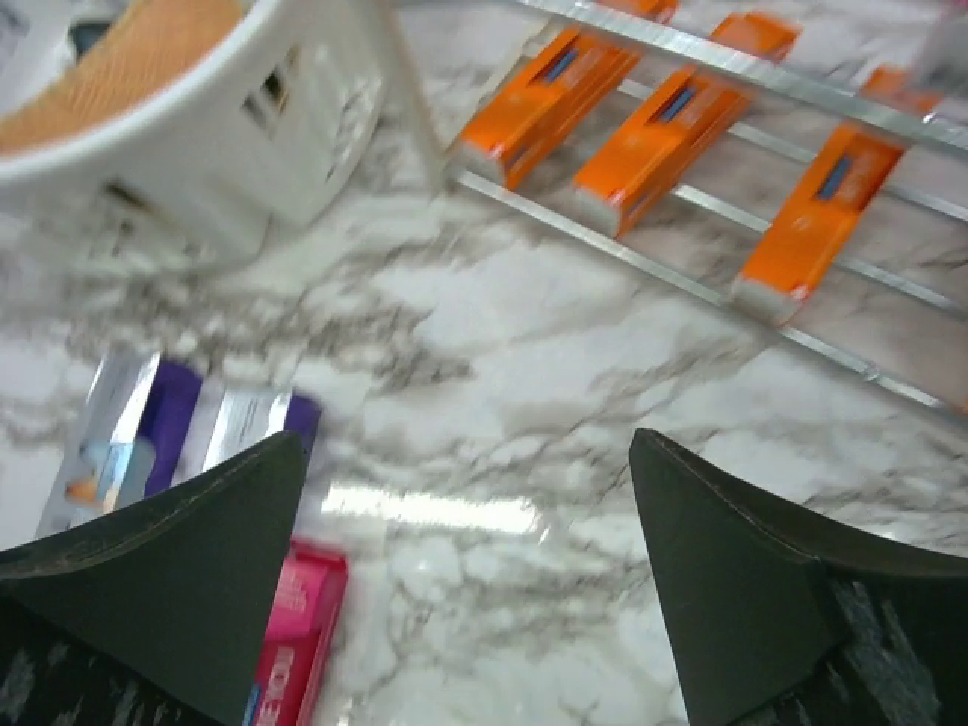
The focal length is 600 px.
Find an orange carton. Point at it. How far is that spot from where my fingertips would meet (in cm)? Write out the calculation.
Where the fingertips would meet: pixel (463, 445), depth: about 14.9 cm
Orange carton: pixel (580, 68), depth: about 38.3 cm
Ahead = object depth - fingertip depth = 38.3 - 14.9 = 23.4 cm
Right of the fingertips: about 6.6 cm
Down from the fingertips: about -21.3 cm
Total distance = sqrt(ahead^2 + right^2 + down^2) = sqrt(23.4^2 + 6.6^2 + (-21.3)^2) = 32.3 cm
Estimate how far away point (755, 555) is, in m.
0.079
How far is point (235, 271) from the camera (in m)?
0.447
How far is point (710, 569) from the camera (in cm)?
9.6
